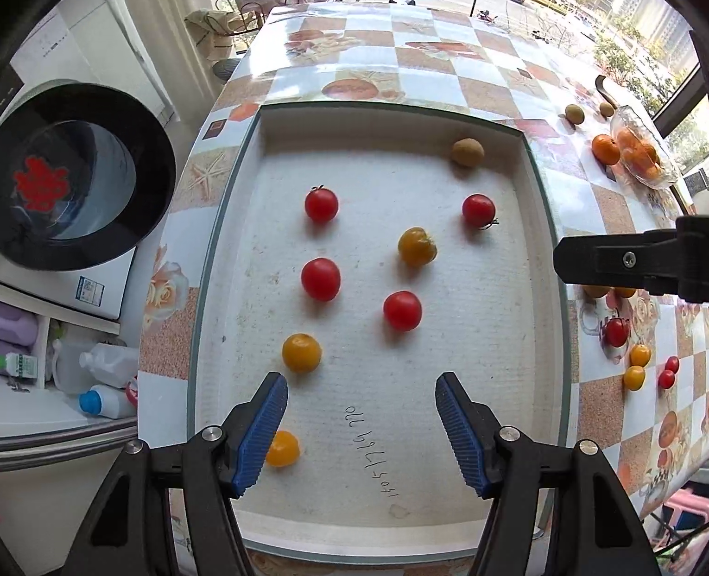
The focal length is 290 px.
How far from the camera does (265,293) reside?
171mm

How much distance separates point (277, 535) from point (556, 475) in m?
0.151

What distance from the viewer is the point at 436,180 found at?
19.4 cm

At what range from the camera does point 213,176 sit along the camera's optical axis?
0.663 feet

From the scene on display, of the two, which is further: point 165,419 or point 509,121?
point 509,121

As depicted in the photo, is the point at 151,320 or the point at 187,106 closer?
the point at 151,320

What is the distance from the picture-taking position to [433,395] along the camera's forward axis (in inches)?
5.97

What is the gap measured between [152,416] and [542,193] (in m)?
0.315

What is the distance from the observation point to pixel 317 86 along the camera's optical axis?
231 millimetres

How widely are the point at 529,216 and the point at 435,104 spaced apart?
0.140 meters

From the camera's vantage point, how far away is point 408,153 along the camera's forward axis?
7.90 inches

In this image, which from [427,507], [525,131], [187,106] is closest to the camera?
[427,507]

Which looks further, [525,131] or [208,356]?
[525,131]

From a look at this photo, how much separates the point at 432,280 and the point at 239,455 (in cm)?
14.3

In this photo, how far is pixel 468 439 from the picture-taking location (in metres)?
0.072

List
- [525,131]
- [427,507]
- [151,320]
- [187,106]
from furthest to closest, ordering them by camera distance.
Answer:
[187,106] > [525,131] > [151,320] > [427,507]

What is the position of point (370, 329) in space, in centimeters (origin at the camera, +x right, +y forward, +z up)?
(0.9, 16.3, -2.4)

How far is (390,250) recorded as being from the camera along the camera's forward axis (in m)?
0.177

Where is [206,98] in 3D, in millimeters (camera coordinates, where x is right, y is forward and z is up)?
(-559, 802, 723)

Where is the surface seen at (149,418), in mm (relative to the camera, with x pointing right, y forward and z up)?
(-148, 151, -91)

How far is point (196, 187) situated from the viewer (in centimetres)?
20.0

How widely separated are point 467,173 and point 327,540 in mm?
270

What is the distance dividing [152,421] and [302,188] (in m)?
0.201
